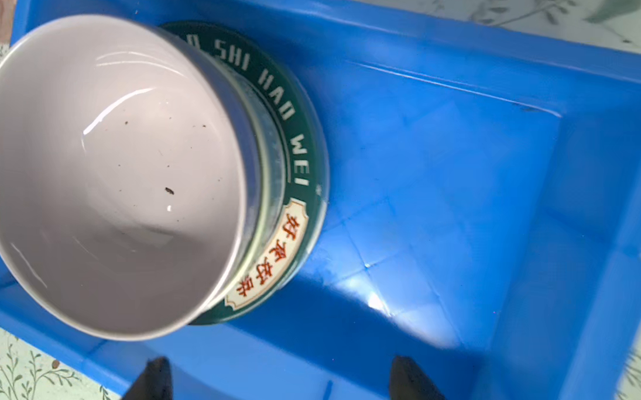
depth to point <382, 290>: 29.8 cm
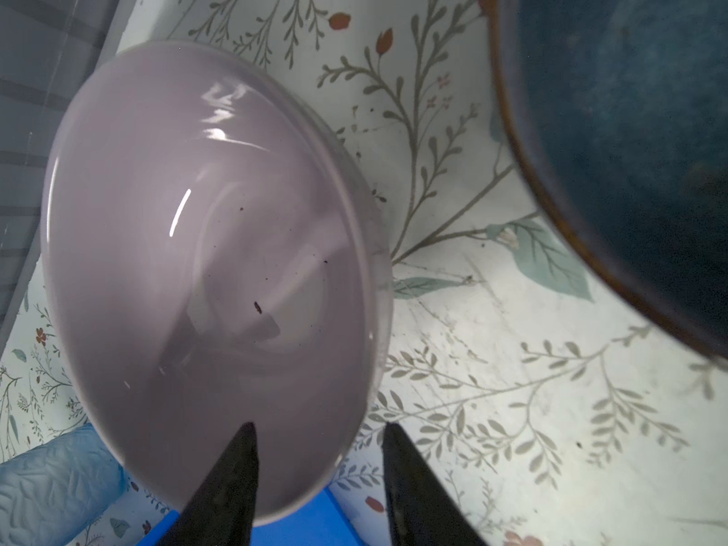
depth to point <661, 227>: 9.9 cm
